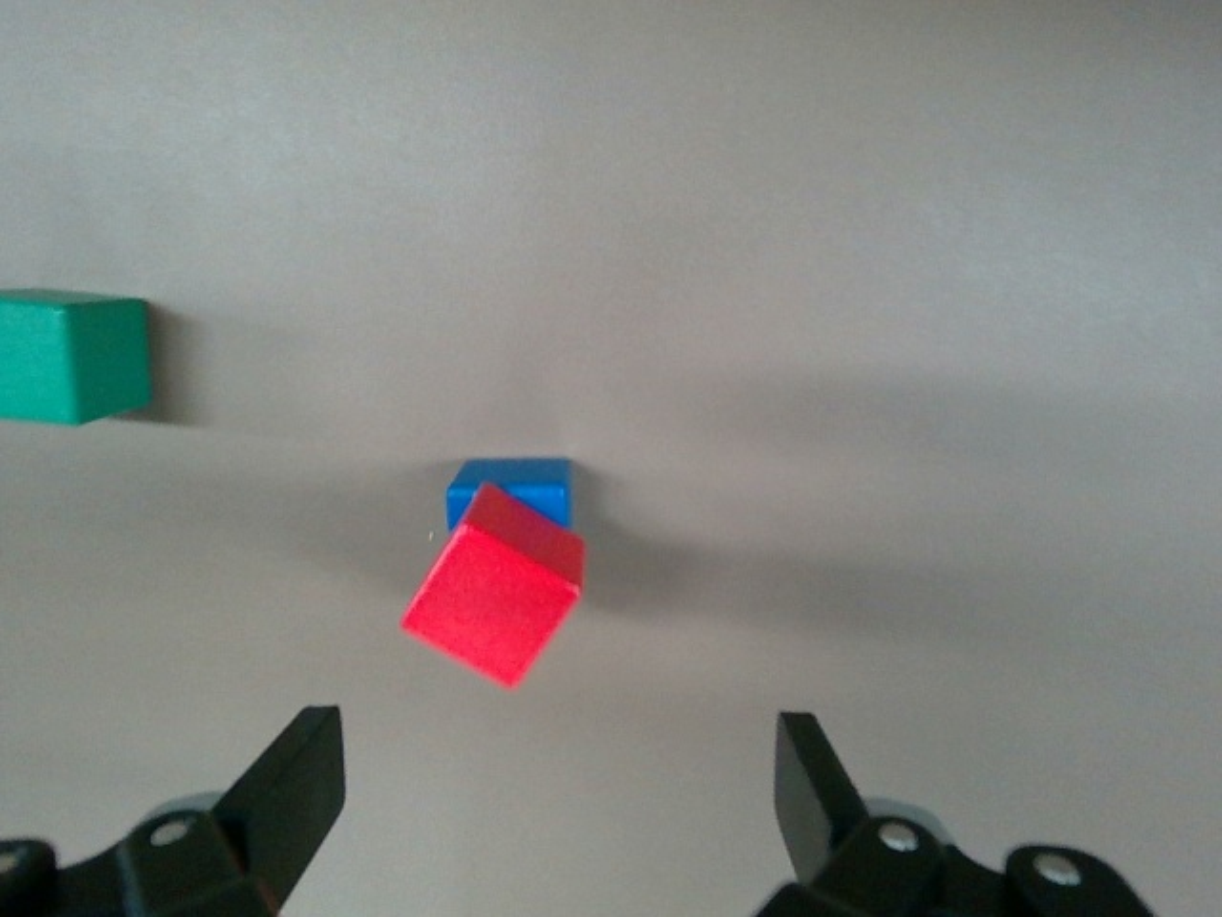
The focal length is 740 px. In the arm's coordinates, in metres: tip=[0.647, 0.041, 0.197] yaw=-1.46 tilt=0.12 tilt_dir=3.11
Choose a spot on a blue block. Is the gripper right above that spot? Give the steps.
Blue block: at (541, 482)
Spot straight below the gripper: (595, 493)
Error right in the image ≈ -0.021 m
Error up in the image ≈ 0.015 m
Image right, in the arm's axes = (cos(yaw), sin(yaw)) = (cos(-1.46), sin(-1.46)) = (0.111, -0.994)
Image up, in the arm's axes = (-sin(yaw), cos(yaw)) = (0.994, 0.111)
Move = error right · image right + error up · image up = -0.021 · (0.111, -0.994) + 0.015 · (0.994, 0.111) = (0.013, 0.023) m
Target = tip + move = (0.647, 0.041) + (0.013, 0.023) = (0.660, 0.064) m
Length of the move = √(0.013² + 0.023²) = 0.026 m
Lined up (within 0.02 m)? 0.026 ≥ 0.02, so no
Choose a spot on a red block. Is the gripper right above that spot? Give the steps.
Red block: at (503, 587)
Spot straight below the gripper: (595, 493)
Error right in the image ≈ -0.031 m
Error up in the image ≈ -0.011 m
Image right, in the arm's axes = (cos(yaw), sin(yaw)) = (cos(-1.46), sin(-1.46)) = (0.111, -0.994)
Image up, in the arm's axes = (-sin(yaw), cos(yaw)) = (0.994, 0.111)
Move = error right · image right + error up · image up = -0.031 · (0.111, -0.994) + (-0.011) · (0.994, 0.111) = (-0.014, 0.030) m
Target = tip + move = (0.647, 0.041) + (-0.014, 0.030) = (0.633, 0.071) m
Length of the move = √((-0.014)² + 0.030²) = 0.033 m
Lined up (within 0.02 m)? 0.033 ≥ 0.02, so no
